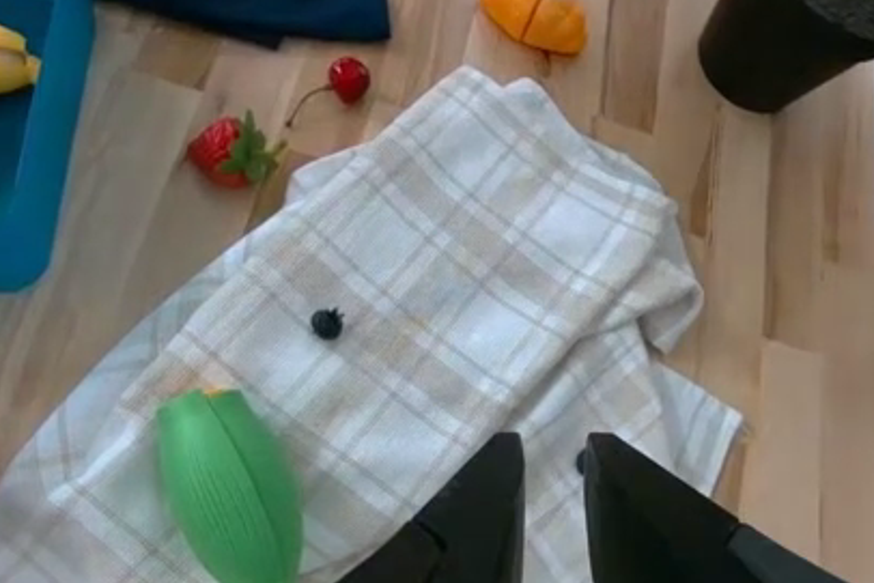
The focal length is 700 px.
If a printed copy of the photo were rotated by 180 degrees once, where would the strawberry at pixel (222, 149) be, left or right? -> Right.
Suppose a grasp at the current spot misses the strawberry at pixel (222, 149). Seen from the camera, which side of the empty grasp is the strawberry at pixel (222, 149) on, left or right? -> Left.
